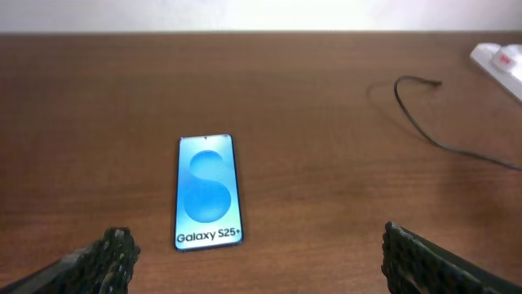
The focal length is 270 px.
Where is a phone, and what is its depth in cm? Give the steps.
Pixel: (209, 223)
Edges: (176, 195), (237, 189)
Span in the image = √((237 − 176)² + (195 − 189)²) = 61 px
Real span ≈ 7.2 cm
Depth = focal length × real span ÷ span in the image = 270 × 7.2 ÷ 61 = 31.9 cm
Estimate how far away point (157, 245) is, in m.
0.286
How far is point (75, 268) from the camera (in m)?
0.066
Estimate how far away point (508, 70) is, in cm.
50.6
